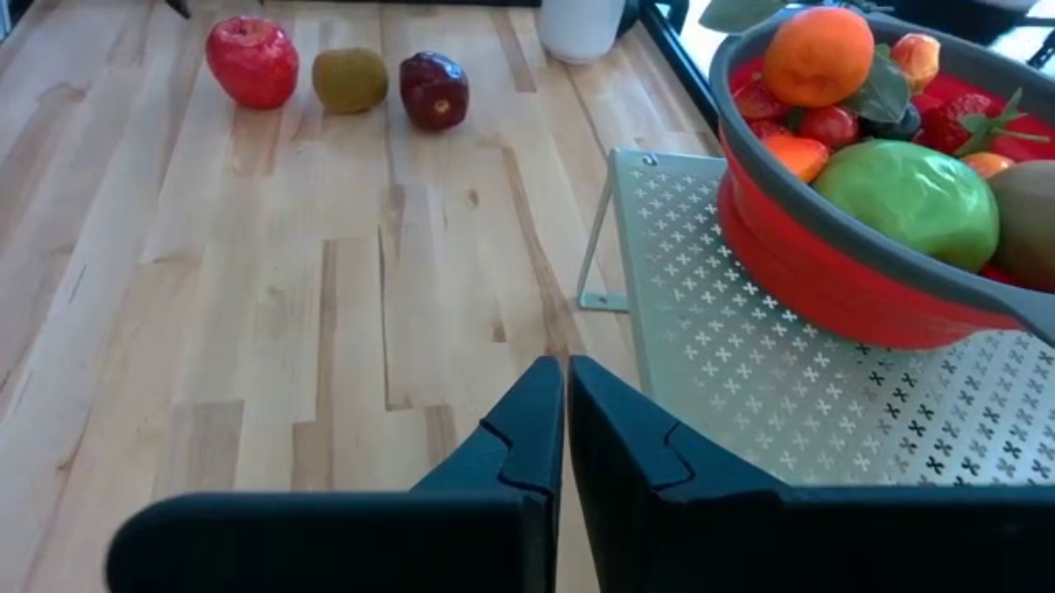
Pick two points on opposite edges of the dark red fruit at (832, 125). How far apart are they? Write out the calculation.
Real span ≈ 2.4 cm
Edge pixels: (804, 113), (855, 136)
Span in the image = √((855 − 804)² + (136 − 113)²) = 56 px
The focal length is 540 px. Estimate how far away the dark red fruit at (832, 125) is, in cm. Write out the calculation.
Distance from the camera = focal length × real span / span in the image = 540 × 2.4 / 56 = 23.1 cm
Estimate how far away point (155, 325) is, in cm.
36.4
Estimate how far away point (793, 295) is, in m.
0.24
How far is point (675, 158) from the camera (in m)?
0.32
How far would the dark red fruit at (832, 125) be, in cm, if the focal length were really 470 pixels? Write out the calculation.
Distance from the camera = focal length × real span / span in the image = 470 × 2.4 / 56 = 20.1 cm
